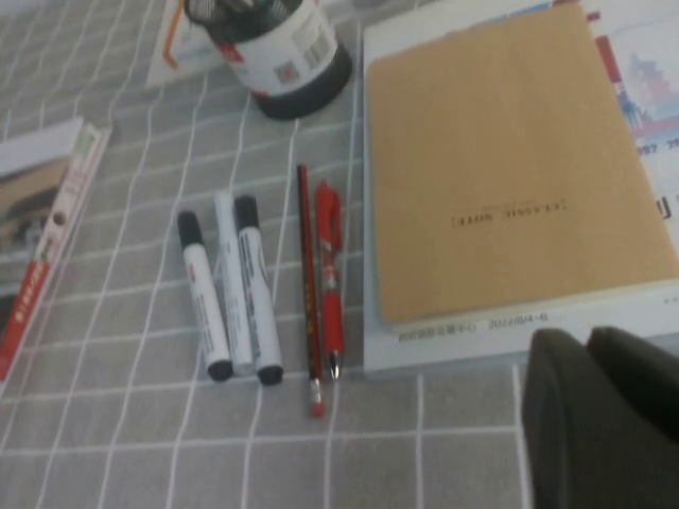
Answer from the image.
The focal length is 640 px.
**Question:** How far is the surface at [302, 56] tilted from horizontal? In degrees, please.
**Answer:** approximately 88°

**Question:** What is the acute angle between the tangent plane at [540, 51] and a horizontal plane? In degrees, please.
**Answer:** approximately 5°

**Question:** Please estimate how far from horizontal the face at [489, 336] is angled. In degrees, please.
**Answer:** approximately 3°

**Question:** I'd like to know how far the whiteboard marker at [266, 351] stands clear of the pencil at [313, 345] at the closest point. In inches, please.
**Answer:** approximately 0.6 inches

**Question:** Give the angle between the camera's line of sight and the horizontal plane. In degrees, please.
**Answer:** approximately 50°

